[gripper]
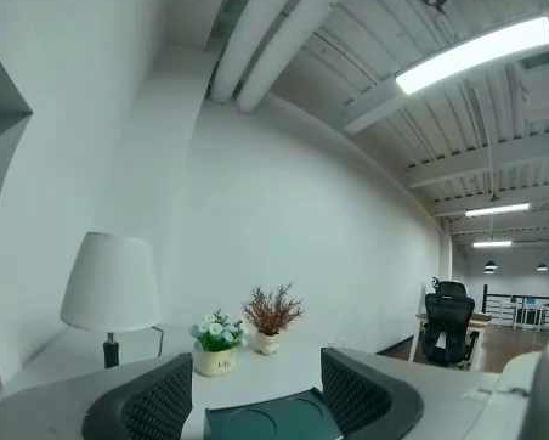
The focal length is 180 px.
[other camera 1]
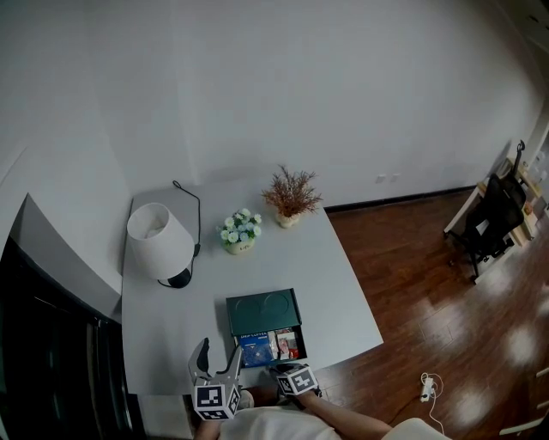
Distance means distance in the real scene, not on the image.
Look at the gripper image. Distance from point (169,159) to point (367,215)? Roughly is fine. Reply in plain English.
The distance is about 1997 mm.

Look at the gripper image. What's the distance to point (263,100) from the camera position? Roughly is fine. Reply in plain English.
Roughly 1552 mm.

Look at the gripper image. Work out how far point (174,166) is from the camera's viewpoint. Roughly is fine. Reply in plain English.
The depth is 906 mm.

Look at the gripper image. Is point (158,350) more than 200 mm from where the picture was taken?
yes

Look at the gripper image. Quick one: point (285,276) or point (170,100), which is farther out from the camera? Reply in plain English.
It's point (285,276).

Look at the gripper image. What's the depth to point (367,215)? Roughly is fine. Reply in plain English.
Around 2040 mm.

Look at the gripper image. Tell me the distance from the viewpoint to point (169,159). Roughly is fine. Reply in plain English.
Estimated at 898 mm.

